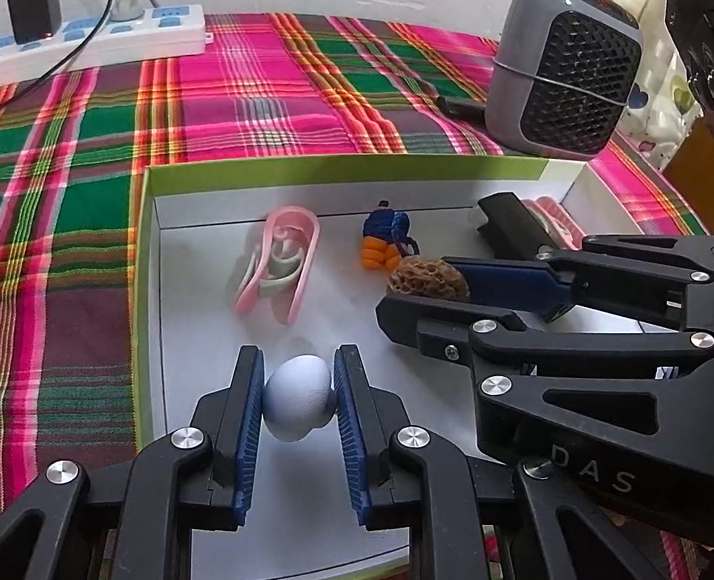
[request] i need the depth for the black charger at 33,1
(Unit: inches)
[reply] ~7.4 in
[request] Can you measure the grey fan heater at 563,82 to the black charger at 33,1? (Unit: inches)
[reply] ~15.8 in
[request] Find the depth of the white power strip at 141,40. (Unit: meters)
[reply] ~0.246 m
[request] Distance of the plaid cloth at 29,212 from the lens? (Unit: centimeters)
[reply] ~15.1 cm
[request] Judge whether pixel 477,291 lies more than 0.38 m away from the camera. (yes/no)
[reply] no
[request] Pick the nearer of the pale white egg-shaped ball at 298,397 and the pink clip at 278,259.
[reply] the pale white egg-shaped ball
